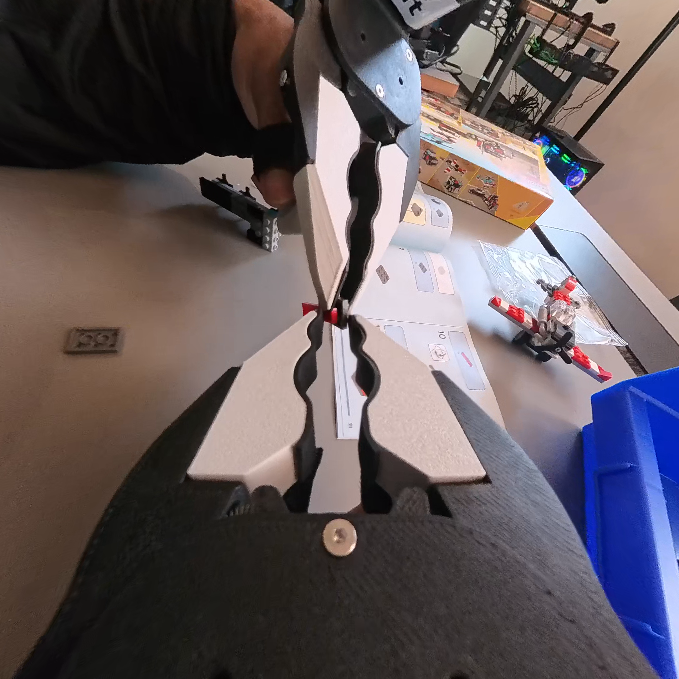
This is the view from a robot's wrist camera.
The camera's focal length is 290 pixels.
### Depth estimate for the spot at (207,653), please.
3.8 cm

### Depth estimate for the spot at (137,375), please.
16.7 cm

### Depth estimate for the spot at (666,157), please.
192.9 cm

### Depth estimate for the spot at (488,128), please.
44.6 cm

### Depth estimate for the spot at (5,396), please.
14.6 cm

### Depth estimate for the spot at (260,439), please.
7.2 cm

